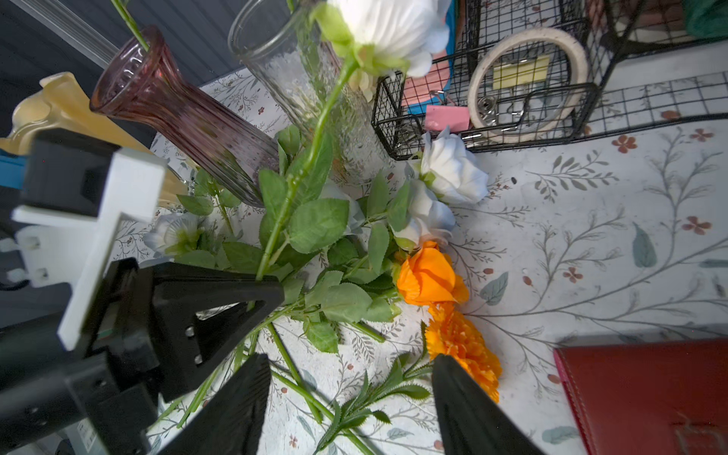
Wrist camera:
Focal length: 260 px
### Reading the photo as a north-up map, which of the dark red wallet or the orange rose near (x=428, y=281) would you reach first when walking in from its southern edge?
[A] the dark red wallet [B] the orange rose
A

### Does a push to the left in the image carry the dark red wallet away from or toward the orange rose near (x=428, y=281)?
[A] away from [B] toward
B

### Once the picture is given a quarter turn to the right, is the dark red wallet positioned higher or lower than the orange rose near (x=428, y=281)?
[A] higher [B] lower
B

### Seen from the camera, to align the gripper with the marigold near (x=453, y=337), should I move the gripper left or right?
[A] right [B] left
A

